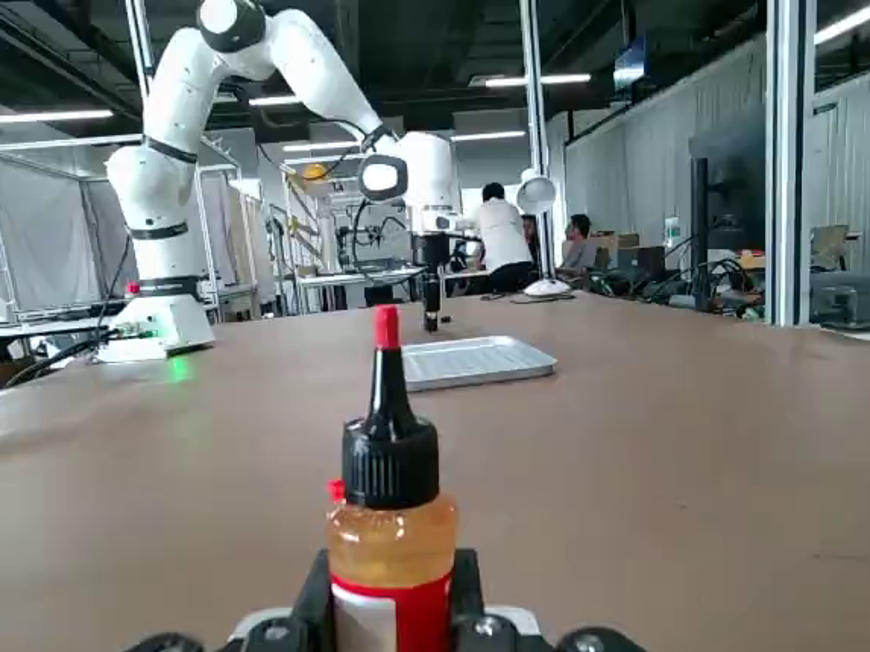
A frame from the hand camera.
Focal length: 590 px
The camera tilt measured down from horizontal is 7 degrees.
